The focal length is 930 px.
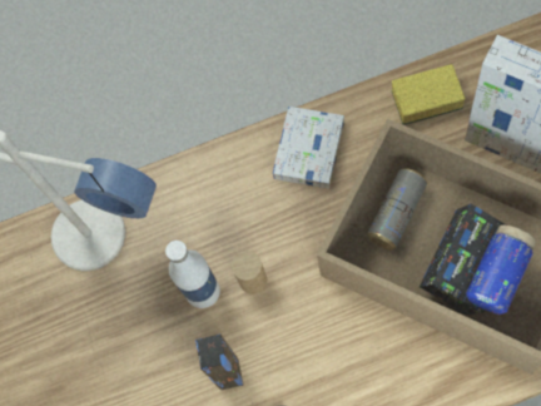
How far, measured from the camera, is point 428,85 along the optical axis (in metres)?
1.622

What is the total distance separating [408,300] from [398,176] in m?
0.239

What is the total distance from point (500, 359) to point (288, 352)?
344 mm

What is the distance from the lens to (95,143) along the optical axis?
105.28 inches

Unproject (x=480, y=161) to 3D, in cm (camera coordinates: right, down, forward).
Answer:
(33.7, -6.7, 147.9)

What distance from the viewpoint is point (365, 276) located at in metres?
1.432

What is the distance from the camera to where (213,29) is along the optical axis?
276.6 cm

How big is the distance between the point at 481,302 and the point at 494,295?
0.096 ft

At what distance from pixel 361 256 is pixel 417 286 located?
10.8 centimetres

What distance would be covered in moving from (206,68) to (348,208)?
1.344m

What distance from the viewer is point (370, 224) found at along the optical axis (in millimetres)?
1583

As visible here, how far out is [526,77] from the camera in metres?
1.348

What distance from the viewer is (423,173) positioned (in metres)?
1.606

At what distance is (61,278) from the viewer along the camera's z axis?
1.608m

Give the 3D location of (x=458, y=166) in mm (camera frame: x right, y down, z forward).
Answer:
(311, -61, 1523)

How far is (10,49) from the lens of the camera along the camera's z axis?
9.223 feet

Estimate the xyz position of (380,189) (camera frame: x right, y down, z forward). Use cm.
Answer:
(19.0, -2.3, 160.3)
